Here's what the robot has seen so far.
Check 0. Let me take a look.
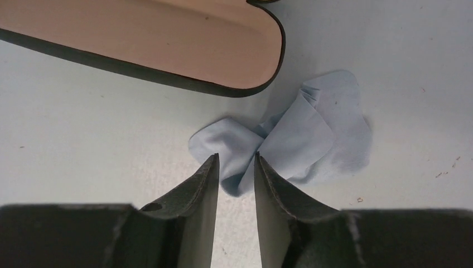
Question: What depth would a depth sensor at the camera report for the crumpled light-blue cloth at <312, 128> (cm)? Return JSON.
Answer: {"value_cm": 15.7}

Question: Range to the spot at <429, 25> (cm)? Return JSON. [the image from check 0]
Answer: {"value_cm": 14.3}

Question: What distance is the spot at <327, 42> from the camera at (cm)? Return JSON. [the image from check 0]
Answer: {"value_cm": 14.8}

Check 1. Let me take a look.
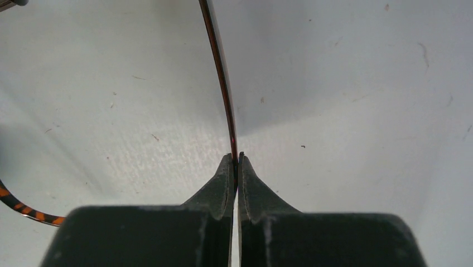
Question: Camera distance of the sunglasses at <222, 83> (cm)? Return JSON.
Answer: {"value_cm": 14.9}

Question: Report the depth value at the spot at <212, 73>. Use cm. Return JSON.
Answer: {"value_cm": 14.6}

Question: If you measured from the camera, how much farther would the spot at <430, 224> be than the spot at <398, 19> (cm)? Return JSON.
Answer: {"value_cm": 7.8}

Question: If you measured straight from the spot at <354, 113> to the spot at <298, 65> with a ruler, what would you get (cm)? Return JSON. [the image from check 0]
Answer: {"value_cm": 5.1}

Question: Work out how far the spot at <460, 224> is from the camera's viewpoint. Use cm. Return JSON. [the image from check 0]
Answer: {"value_cm": 3.2}

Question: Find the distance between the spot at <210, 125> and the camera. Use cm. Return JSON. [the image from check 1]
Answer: {"value_cm": 16.1}

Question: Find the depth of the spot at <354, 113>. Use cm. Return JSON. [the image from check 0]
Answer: {"value_cm": 16.1}

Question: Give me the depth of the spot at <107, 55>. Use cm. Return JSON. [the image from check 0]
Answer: {"value_cm": 10.8}

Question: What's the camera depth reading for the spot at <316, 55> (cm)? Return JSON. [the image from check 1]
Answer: {"value_cm": 14.3}

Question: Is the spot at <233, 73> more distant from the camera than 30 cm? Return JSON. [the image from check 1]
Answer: {"value": false}

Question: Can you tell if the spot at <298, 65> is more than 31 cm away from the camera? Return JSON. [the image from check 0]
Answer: {"value": false}

